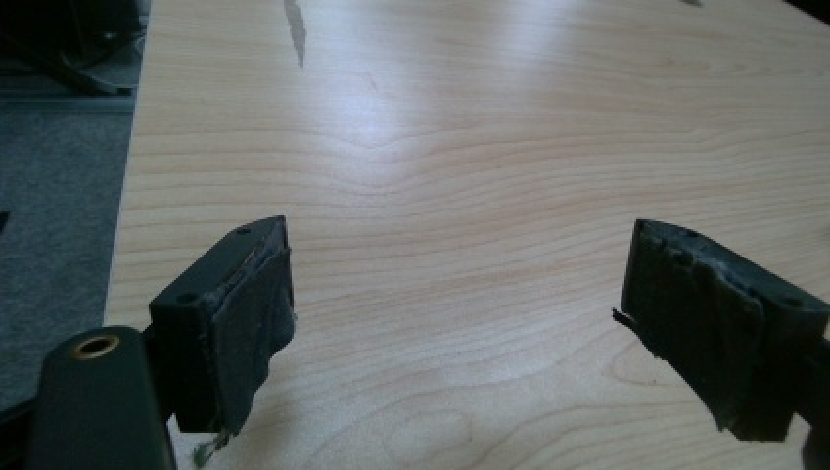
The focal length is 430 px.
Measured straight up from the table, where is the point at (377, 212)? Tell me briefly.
Measured up from the table, the point at (377, 212) is at 0 centimeters.
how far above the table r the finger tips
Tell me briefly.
To bring its tips level with the table, the hand must descend 3 centimeters.
